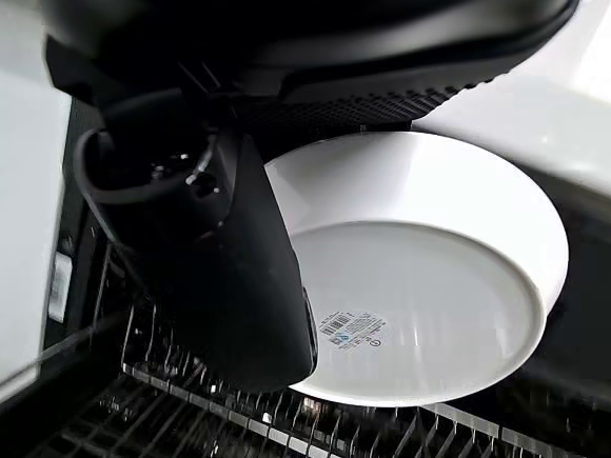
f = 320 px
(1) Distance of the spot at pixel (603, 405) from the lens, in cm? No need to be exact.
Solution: 20 centimetres
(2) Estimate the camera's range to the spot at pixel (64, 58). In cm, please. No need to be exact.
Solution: 5 centimetres
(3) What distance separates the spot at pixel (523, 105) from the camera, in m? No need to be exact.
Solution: 0.14 metres
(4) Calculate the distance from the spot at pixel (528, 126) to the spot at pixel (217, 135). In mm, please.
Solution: 155 millimetres
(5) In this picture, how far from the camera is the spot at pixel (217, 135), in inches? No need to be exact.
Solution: 2 inches
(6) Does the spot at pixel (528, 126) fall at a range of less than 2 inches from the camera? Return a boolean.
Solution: false
